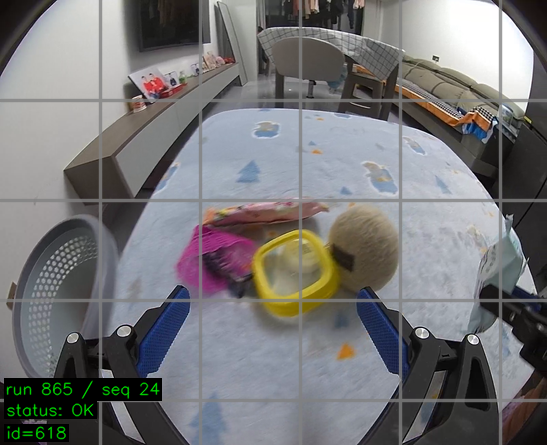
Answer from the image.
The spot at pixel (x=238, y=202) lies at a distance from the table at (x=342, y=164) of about 18 cm.
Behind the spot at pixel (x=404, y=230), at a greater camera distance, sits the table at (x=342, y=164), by 9 cm.
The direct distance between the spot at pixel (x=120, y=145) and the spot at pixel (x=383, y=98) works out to 159 cm.
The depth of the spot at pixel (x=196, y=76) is 141 cm.
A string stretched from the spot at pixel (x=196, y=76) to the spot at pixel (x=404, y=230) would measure 200 cm.
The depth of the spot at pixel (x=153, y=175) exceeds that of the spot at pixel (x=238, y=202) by 77 cm.
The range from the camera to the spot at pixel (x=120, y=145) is 52 cm.
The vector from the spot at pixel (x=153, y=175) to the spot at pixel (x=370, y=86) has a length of 158 cm.
